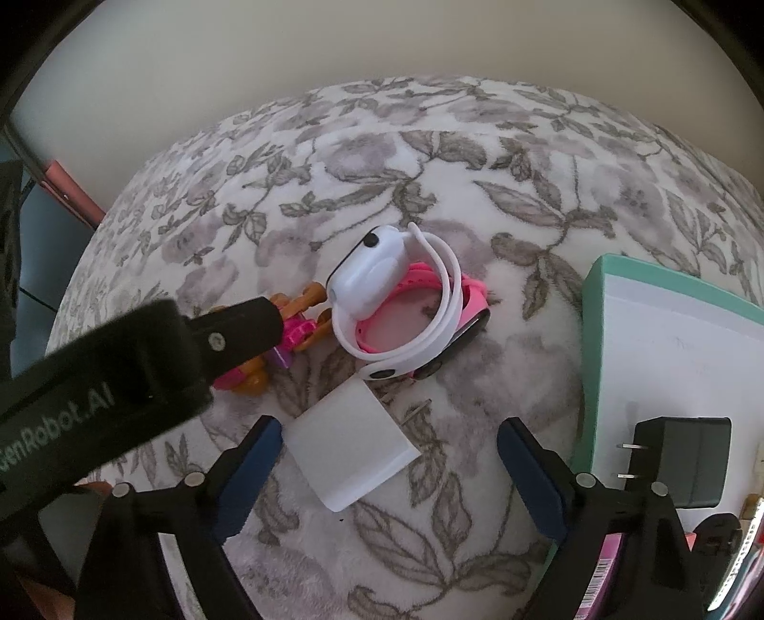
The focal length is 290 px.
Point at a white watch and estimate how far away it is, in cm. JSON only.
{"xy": [375, 265], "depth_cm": 11.0}
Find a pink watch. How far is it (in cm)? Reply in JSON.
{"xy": [420, 276], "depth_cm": 13.5}
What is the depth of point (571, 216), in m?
0.142
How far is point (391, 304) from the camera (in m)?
0.147
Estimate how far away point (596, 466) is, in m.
0.095
